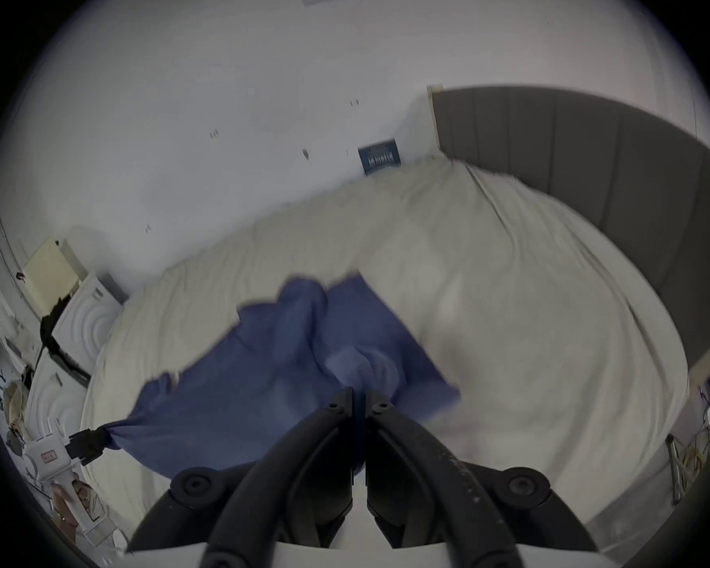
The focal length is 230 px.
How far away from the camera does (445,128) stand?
718mm

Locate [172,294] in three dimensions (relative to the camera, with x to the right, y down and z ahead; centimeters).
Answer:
(-69.4, 3.3, 68.6)

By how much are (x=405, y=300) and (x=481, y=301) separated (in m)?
0.116

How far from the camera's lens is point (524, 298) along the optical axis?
27.2 centimetres

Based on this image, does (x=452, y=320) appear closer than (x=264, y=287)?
Yes

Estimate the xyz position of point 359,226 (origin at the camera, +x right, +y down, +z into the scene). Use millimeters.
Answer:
(12, -141, 548)

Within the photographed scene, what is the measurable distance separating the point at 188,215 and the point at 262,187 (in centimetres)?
43.3

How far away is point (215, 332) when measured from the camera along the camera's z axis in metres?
0.436

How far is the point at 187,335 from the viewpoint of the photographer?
462 millimetres

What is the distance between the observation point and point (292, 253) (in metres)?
0.571

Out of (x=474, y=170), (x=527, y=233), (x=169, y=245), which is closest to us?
(x=527, y=233)

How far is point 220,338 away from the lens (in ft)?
1.356

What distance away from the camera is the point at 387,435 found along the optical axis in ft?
0.223

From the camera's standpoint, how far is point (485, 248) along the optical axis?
0.359 m

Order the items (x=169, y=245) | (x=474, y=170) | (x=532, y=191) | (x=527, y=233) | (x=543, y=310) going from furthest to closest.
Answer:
(x=169, y=245) → (x=474, y=170) → (x=532, y=191) → (x=527, y=233) → (x=543, y=310)

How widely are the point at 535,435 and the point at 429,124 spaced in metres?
1.164

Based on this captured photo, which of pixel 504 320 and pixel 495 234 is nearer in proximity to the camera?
pixel 504 320

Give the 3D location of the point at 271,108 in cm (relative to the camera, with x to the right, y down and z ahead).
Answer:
(-35.6, -74.2, 73.2)

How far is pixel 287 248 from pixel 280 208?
1.751 ft

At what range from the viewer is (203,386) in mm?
338

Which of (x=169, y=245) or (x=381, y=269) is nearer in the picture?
(x=381, y=269)

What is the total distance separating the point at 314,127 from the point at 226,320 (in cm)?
84.6

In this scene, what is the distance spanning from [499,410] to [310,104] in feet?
3.659
